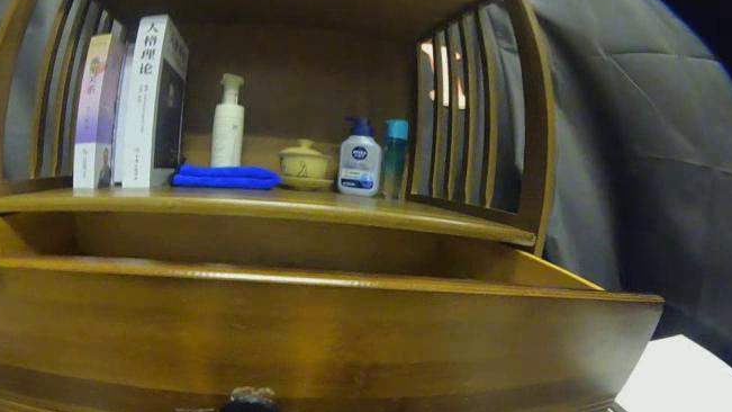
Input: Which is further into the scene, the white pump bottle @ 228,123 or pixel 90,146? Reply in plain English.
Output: Of the white pump bottle @ 228,123 and pixel 90,146, the one farther from the camera is the white pump bottle @ 228,123.
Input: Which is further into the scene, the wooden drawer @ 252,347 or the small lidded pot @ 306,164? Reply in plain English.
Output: Of the wooden drawer @ 252,347 and the small lidded pot @ 306,164, the one farther from the camera is the small lidded pot.
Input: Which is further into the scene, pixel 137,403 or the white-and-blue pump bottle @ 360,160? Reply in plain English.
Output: Of pixel 137,403 and the white-and-blue pump bottle @ 360,160, the one farther from the camera is the white-and-blue pump bottle @ 360,160.
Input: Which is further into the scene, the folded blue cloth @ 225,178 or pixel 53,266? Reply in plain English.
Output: Of the folded blue cloth @ 225,178 and pixel 53,266, the one farther from the camera is the folded blue cloth @ 225,178.
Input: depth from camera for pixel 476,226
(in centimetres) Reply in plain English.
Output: The distance between the lens and pixel 476,226 is 32.4 centimetres.
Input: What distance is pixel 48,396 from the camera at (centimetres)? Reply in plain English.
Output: Along the camera's viewing axis, pixel 48,396 is 9.0 centimetres out.
